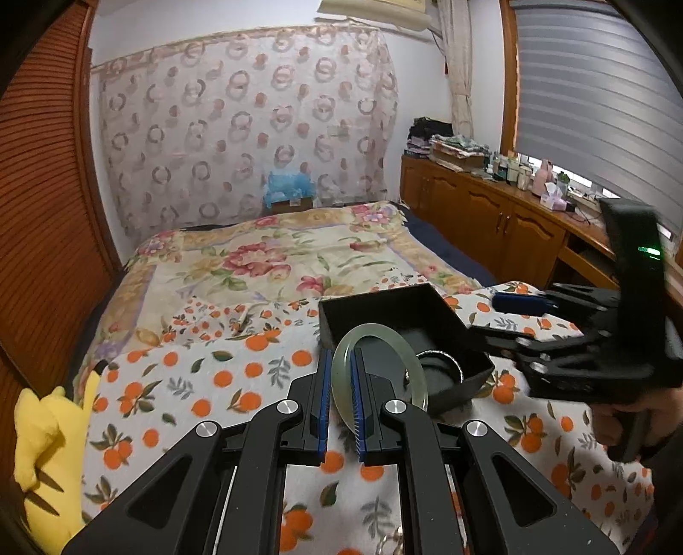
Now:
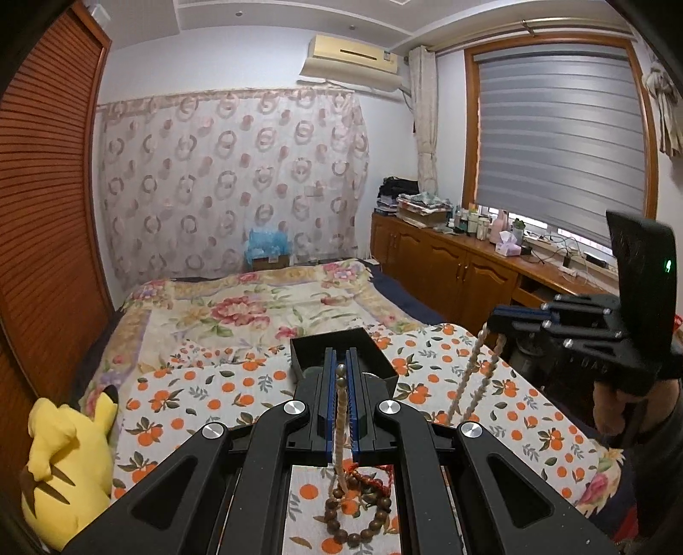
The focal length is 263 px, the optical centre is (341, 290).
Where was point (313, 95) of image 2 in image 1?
[334, 32]
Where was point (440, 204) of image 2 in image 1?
[478, 148]
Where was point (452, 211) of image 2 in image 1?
[490, 157]
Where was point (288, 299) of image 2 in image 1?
[312, 244]
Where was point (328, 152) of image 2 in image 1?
[353, 89]
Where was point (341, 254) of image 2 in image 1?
[369, 197]
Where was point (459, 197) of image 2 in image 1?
[497, 144]
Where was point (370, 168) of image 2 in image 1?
[399, 109]
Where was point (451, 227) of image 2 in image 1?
[490, 174]
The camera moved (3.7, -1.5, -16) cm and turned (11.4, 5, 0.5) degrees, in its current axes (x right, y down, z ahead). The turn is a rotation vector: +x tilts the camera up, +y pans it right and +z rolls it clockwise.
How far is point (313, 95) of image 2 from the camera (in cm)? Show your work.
In image 1: (334, 32)
Lens distortion: too large to triangulate
Estimated depth ≈ 173.4 cm
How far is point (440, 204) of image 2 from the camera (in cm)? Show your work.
In image 1: (478, 148)
Lens distortion: too large to triangulate
Estimated depth ≈ 178.6 cm
